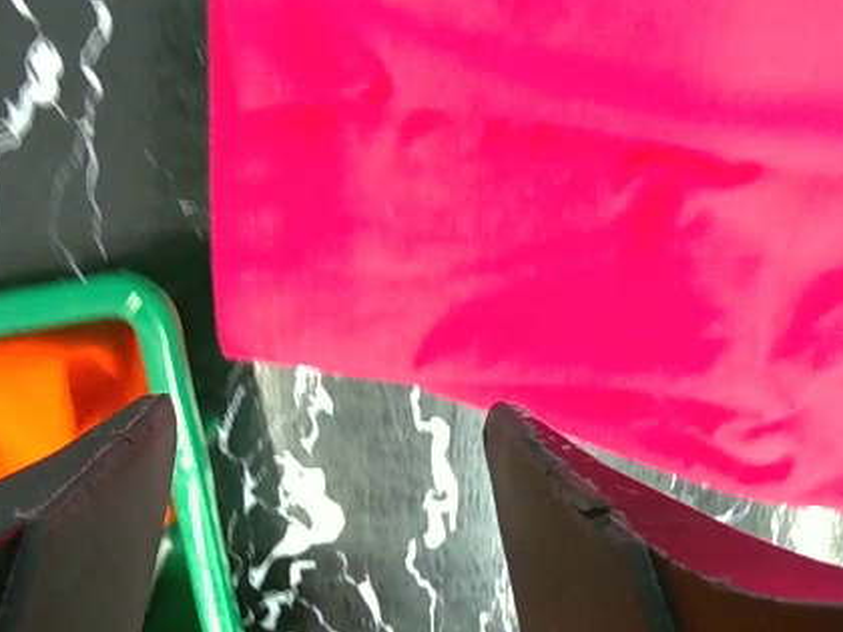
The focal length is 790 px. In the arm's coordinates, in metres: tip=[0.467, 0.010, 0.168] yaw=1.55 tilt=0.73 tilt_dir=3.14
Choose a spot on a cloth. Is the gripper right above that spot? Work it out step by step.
Cloth: pixel (599, 117)
Spot straight below the gripper: (339, 325)
Gap right in the image ≈ 0.090 m
Gap up in the image ≈ 0.074 m
Image right, in the arm's axes = (cos(yaw), sin(yaw)) = (cos(1.55), sin(1.55)) = (0.021, 1.000)
Image up, in the arm's axes = (-sin(yaw), cos(yaw)) = (-1.000, 0.021)
Move = gap right · image right + gap up · image up = 0.090 · (0.021, 1.000) + 0.074 · (-1.000, 0.021) = (-0.072, 0.092) m
New position = tip + move = (0.467, 0.010) + (-0.072, 0.092) = (0.395, 0.102) m
Distance to move = √((-0.072)² + 0.092²) = 0.117 m
Lined up (within 0.02 m)? 0.117 ≥ 0.02, so no
